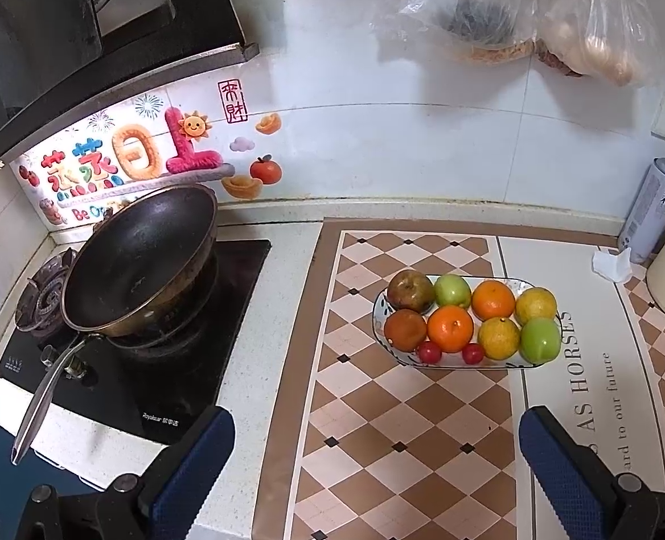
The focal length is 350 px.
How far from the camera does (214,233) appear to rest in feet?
1.600

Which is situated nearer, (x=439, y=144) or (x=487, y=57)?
(x=487, y=57)

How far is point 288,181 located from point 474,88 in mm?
371

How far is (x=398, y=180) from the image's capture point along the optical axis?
0.613m

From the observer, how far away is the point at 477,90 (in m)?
0.456

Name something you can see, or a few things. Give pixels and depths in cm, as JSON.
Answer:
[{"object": "black wok", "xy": [142, 259], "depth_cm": 58.7}, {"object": "brown pear", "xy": [410, 290], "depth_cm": 45.5}, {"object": "oval patterned plate", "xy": [382, 299], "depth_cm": 50.4}]

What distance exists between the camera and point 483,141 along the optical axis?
0.518 meters

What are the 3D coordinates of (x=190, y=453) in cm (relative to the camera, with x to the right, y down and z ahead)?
(-4.2, 5.0, 8.3)

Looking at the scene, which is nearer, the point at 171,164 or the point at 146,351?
the point at 146,351

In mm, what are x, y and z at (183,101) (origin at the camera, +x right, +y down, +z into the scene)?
(-275, -307, 539)

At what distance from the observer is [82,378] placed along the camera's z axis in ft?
1.654

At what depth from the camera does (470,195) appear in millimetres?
605

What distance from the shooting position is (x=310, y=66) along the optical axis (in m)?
0.477

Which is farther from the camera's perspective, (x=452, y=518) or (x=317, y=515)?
(x=317, y=515)

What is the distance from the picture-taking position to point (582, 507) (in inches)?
2.12

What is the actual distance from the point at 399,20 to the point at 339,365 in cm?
45.7

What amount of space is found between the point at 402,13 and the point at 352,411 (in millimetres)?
468

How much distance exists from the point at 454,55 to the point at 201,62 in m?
0.347
